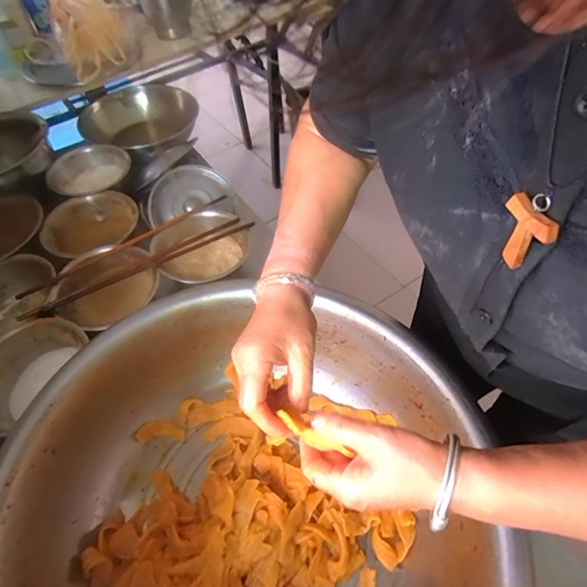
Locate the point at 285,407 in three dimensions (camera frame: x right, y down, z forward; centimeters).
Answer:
(-0.8, 10.2, 36.3)

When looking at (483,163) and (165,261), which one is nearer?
(483,163)

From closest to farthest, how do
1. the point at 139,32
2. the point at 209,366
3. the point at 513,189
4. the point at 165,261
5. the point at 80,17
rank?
the point at 513,189, the point at 209,366, the point at 165,261, the point at 80,17, the point at 139,32

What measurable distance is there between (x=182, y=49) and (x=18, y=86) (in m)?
0.480

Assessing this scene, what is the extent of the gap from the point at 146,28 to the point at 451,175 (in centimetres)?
131.9

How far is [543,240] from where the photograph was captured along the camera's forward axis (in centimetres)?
20.2

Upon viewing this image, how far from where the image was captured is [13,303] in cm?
74.4

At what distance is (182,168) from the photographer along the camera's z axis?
86.3 centimetres

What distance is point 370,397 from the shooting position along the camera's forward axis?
2.003 feet

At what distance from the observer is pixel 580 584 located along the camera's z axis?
638mm

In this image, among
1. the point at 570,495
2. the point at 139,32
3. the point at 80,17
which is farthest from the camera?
the point at 139,32

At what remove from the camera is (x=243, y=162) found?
213.4 cm

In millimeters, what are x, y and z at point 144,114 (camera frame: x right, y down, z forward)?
(-421, -505, 1124)

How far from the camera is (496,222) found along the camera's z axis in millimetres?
243

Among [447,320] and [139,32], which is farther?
[139,32]

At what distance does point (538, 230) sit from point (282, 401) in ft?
0.810

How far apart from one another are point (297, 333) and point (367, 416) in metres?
0.323

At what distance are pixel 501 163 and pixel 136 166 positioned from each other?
0.856 meters

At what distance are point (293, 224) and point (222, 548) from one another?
1.267ft

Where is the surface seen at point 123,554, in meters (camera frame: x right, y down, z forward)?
(-0.215, 0.329, 0.506)

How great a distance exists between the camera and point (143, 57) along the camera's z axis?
1.171 metres

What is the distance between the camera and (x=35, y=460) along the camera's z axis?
462mm
